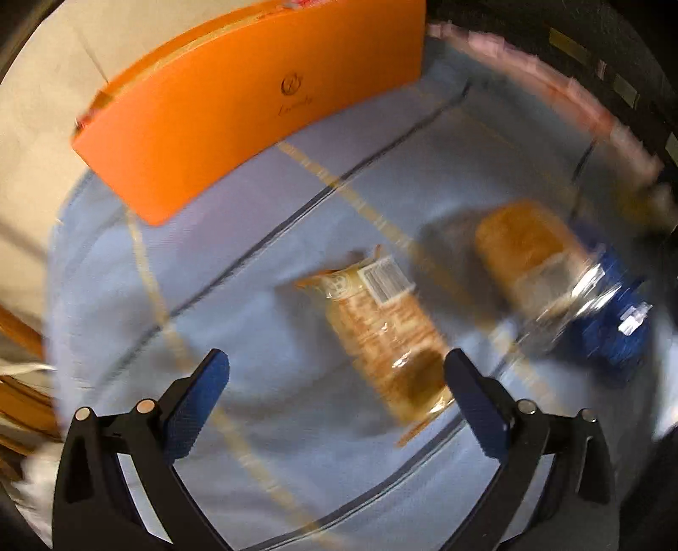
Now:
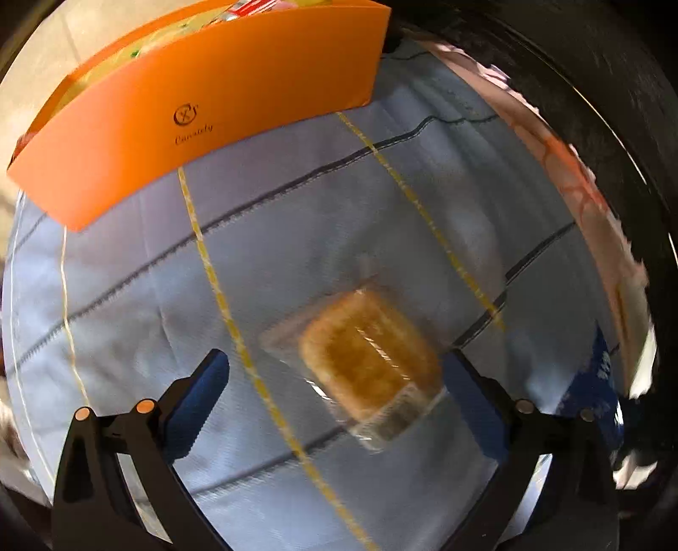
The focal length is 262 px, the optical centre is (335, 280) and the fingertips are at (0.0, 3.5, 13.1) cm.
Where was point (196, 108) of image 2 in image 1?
[301, 77]
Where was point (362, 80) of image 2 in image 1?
[414, 56]
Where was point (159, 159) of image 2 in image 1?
[262, 131]
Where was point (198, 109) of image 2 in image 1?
[303, 79]
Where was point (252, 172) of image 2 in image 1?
[359, 135]
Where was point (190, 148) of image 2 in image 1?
[292, 119]
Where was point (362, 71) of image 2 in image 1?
[414, 50]
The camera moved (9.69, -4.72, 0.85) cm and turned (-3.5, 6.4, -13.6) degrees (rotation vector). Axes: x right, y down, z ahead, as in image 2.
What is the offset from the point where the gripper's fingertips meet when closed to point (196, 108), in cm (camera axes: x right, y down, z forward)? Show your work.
In image 1: (301, 77)
Lens distortion: too large to triangulate
Estimated depth ≈ 14.7 cm
Right of the camera ≈ -10.6 cm
Down from the camera ≈ -13.1 cm
From the fingertips = (right, down, depth) − fingertips = (-10.6, -13.1, 14.7) − (0.0, 3.5, 13.1) = (-10.6, -16.6, 1.6) cm
Would the fingertips close on that exact spot? no
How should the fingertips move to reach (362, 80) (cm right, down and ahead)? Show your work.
In image 1: (414, 56)
Lens distortion: too large to triangulate
Estimated depth ≈ 19.1 cm
Right of the camera ≈ 2.5 cm
Down from the camera ≈ -18.6 cm
From the fingertips = (right, down, depth) − fingertips = (2.5, -18.6, 19.1) − (0.0, 3.5, 13.1) = (2.5, -22.1, 6.0) cm
Would the fingertips close on that exact spot? no
